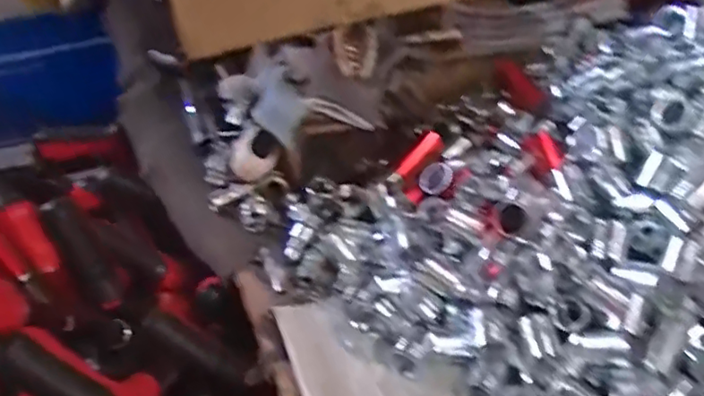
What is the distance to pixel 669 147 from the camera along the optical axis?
1.809 ft

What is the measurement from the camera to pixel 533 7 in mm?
781

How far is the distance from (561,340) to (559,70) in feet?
1.047

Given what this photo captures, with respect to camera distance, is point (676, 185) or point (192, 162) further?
point (192, 162)

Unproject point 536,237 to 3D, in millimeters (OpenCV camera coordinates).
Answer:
(158, 34, 527)

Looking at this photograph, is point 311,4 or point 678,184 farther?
point 311,4

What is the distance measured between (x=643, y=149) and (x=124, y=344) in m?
0.536

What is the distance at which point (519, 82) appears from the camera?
2.123 feet

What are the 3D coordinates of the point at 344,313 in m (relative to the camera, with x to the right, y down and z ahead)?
(-0.007, 0.098, 0.525)

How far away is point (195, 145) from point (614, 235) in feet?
1.385

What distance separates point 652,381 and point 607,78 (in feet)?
0.943

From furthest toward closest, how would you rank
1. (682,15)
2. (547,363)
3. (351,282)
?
(682,15), (351,282), (547,363)

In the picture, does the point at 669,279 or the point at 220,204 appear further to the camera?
the point at 220,204

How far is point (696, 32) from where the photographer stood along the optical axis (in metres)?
0.637

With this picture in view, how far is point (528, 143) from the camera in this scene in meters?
0.608

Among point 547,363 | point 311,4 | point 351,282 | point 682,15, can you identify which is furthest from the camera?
point 311,4

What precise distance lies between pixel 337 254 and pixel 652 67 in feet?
1.170

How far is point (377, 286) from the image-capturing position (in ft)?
1.839

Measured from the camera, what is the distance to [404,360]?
19.62 inches

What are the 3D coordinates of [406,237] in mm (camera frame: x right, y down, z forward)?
(48, 35, 542)

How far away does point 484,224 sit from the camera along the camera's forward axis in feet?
1.761

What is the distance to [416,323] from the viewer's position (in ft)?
1.684

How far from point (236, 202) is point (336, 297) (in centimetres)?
14.5
